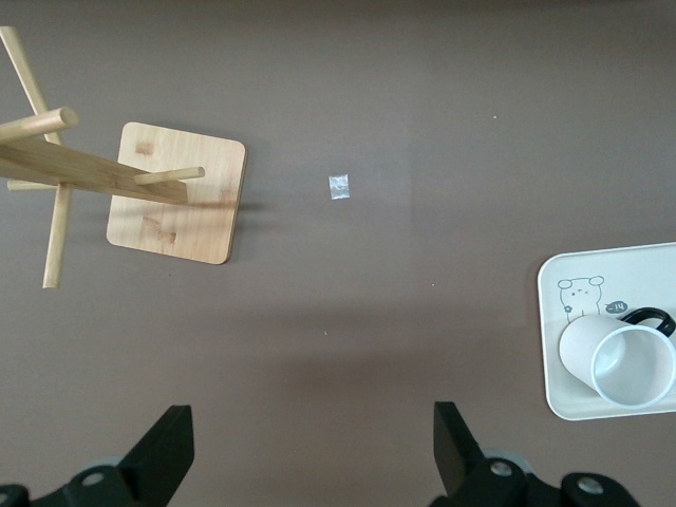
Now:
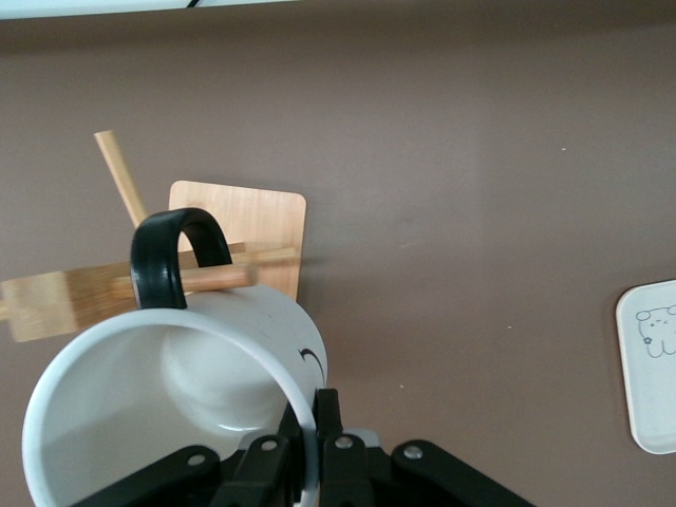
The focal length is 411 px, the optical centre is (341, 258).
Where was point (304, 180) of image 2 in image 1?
[247, 130]
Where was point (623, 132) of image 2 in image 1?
[554, 104]
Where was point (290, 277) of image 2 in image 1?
[226, 219]
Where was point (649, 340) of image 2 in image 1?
[569, 309]
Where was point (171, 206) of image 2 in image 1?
[122, 145]
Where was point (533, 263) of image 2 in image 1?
[460, 224]
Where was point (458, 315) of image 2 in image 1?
[384, 268]
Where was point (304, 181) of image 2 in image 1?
[247, 131]
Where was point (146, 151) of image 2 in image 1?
[103, 93]
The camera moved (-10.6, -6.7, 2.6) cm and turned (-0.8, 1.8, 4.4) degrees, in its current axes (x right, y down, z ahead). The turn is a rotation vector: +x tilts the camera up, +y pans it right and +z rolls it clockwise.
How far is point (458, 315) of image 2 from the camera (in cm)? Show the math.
Match in image 1: (384, 268)
Lens distortion: small
Corrected for the turn = (384, 268) rotated by (0.8, -1.8, -4.4) degrees = (371, 259)
Parallax in x = 371 - 458 = -87 px
Pixels from centre = 371 - 341 = 30 px
Depth = (focal length × move right - pixels from centre × move ahead) / parallax = (411 × (-10.6) - 30 × 2.6) / (-87) = (-4356.6 - 78) / (-87) = -4434.6 / (-87) = 51.0 cm
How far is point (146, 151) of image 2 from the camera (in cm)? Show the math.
Match in image 1: (103, 93)
Lens distortion: small
Corrected for the turn = (103, 93) rotated by (0.8, -1.8, -4.4) degrees = (71, 103)
Parallax in x = 71 - 146 = -75 px
Pixels from centre = 71 - 341 = -270 px
Depth = (focal length × move right - pixels from centre × move ahead) / parallax = (411 × (-10.6) - (-270) × 2.6) / (-75) = (-4356.6 - (-702)) / (-75) = -3654.6 / (-75) = 48.7 cm
